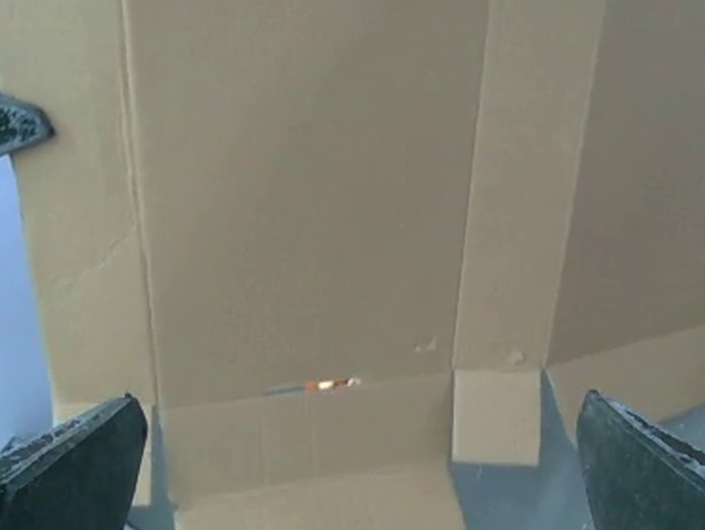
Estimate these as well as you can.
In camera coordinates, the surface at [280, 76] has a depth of 36 cm.
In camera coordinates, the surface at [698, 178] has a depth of 45 cm.
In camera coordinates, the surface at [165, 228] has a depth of 37 cm.
